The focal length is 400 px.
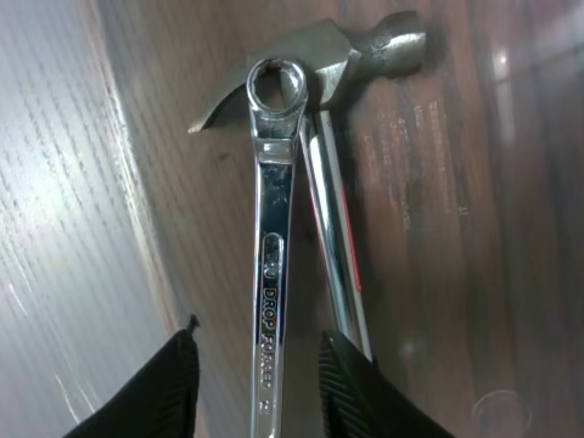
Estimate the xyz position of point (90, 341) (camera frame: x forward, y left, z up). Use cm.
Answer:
(13.8, 7.4, -4.5)

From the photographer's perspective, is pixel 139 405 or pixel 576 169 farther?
pixel 576 169

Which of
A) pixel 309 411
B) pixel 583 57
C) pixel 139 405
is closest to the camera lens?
pixel 139 405

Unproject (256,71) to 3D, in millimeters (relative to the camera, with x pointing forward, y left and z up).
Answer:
(104, 10, 39)

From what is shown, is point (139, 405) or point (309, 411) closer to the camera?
point (139, 405)

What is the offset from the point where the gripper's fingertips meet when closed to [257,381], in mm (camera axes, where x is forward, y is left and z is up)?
(33, 3, -18)

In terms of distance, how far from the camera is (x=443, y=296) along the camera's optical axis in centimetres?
13.5

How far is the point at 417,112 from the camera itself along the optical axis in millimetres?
123

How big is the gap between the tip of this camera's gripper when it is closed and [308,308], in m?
0.039

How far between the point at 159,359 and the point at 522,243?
11.6 cm

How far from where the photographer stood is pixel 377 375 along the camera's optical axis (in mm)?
75

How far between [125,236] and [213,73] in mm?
61

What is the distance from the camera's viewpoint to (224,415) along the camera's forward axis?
5.67 inches

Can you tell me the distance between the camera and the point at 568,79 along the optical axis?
0.122 m

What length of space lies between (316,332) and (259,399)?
0.095 ft

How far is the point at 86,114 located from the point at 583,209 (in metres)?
0.160

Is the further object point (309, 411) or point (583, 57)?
point (309, 411)

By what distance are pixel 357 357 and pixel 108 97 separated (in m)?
0.106

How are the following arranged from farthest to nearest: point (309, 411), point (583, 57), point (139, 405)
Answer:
point (309, 411), point (583, 57), point (139, 405)

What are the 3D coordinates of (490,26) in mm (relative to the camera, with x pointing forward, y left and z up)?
(119, -57, 56)

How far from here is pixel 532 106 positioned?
12.3 centimetres

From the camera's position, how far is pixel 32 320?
13.6 cm

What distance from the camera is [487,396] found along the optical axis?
14.3 cm

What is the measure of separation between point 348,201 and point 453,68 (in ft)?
0.162

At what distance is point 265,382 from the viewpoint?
5.01 inches

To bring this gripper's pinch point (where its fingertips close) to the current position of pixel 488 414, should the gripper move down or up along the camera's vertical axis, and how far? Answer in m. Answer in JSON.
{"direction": "down", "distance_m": 0.034}

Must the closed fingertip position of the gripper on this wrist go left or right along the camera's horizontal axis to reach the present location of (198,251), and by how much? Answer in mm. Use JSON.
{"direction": "left", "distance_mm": 23}
